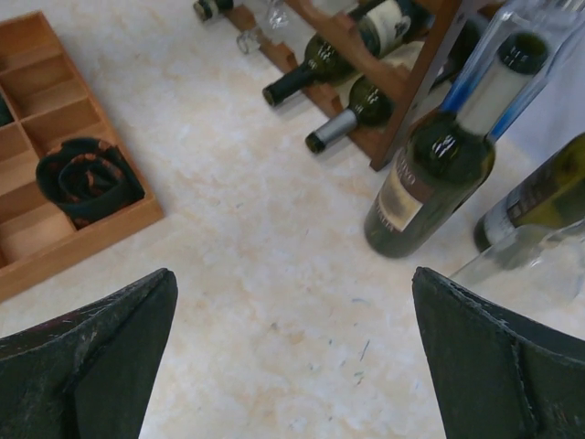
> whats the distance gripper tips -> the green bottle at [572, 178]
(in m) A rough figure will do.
0.32
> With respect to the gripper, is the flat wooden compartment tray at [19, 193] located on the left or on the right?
left
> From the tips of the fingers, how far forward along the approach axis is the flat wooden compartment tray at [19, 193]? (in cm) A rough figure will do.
22
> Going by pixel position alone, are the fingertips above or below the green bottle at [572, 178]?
below
